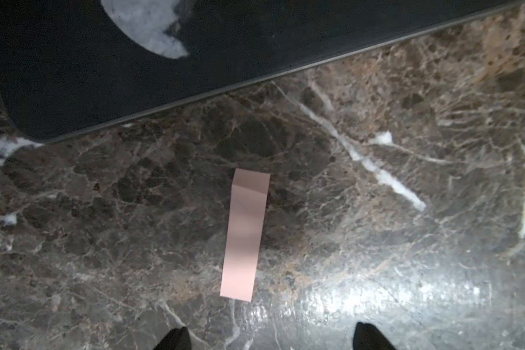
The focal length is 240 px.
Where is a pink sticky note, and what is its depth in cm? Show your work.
Location: (245, 234)
Edge pixels: (234, 298), (252, 171)
Size in pixels = √((252 − 234)² + (298 − 171)²) = 128 px
Physical size ≈ 7.2 cm
Distance from the camera = focal length × physical size ÷ size in pixels = 240 × 7.2 ÷ 128 = 13.5 cm
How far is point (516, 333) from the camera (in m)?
0.14
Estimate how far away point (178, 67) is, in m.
0.12
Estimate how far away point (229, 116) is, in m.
0.13
